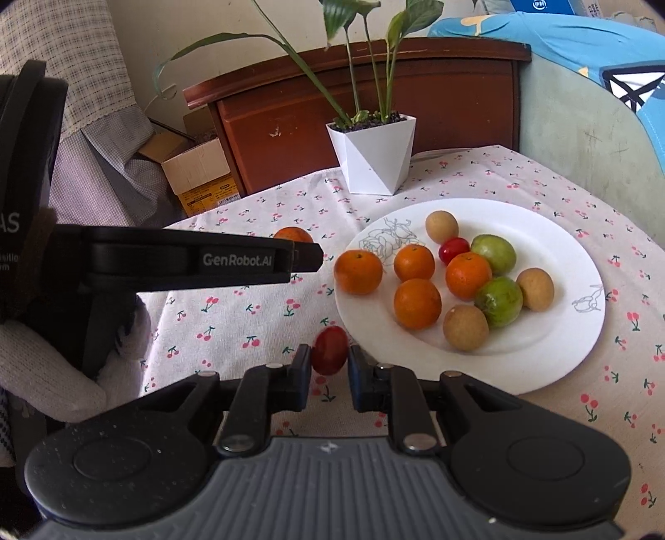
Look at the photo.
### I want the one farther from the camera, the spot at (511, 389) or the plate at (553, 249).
the plate at (553, 249)

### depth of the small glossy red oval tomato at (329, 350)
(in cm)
about 13.7 centimeters

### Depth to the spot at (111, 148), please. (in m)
about 0.397 meters

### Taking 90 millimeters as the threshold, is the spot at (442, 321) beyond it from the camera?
yes

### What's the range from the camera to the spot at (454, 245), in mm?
about 223 millimeters

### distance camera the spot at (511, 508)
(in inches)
about 1.3 inches

